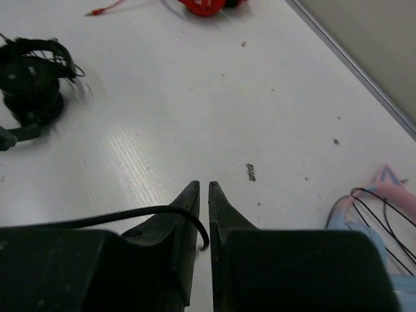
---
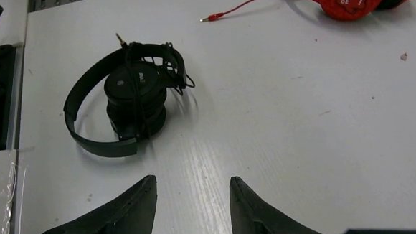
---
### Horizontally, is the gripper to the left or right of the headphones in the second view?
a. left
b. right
b

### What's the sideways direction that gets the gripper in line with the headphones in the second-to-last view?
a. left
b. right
a

